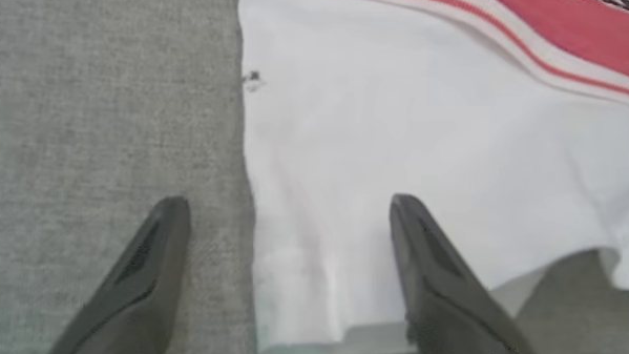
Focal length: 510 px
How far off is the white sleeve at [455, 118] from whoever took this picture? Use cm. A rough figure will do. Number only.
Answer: 13
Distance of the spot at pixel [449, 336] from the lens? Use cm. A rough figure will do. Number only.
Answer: 8
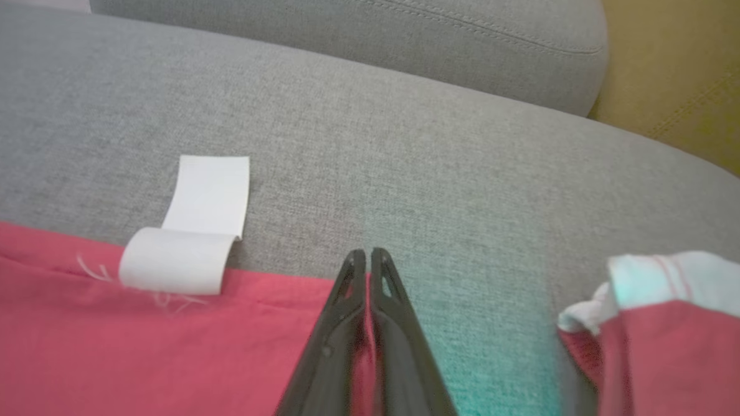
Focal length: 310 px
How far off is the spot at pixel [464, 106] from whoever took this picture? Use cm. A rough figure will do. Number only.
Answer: 18
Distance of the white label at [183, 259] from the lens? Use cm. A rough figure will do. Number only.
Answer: 8
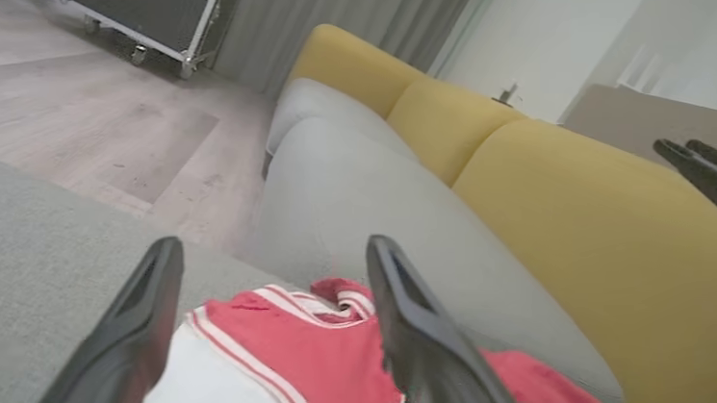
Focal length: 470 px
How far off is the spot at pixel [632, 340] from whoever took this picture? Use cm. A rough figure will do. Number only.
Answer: 86
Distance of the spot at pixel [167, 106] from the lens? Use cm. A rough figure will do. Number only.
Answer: 200
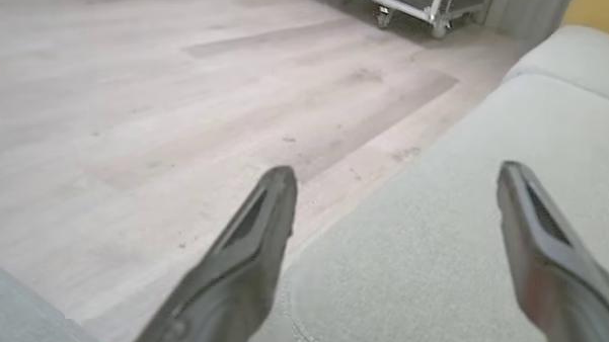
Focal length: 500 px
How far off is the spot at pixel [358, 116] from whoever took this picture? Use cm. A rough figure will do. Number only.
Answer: 155
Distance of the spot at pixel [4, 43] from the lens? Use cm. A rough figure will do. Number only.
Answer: 147
